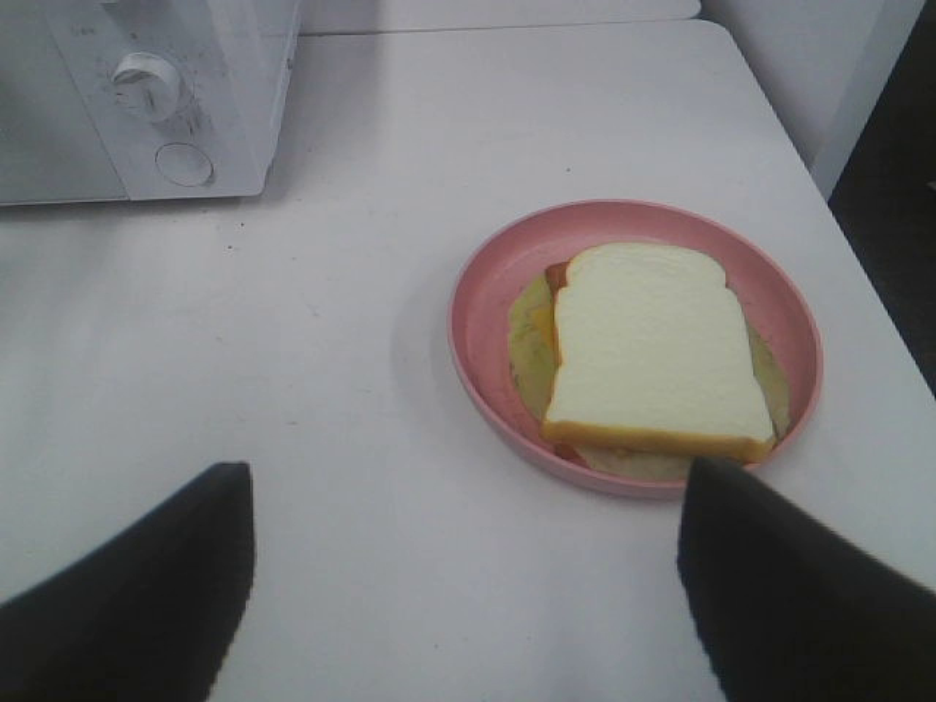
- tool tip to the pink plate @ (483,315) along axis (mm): 323
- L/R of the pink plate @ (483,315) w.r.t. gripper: right
